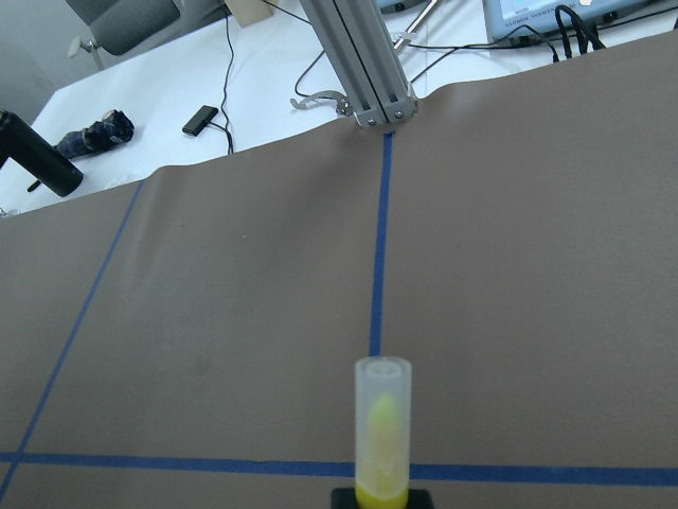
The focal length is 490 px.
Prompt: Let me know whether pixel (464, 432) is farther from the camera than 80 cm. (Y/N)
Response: N

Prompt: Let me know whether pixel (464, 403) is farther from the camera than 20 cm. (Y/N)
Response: Y

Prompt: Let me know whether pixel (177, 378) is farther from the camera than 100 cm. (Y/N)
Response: N

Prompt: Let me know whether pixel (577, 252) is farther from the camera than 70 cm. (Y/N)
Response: N

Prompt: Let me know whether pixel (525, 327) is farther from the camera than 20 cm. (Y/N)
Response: Y

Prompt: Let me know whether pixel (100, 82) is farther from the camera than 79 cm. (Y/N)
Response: Y

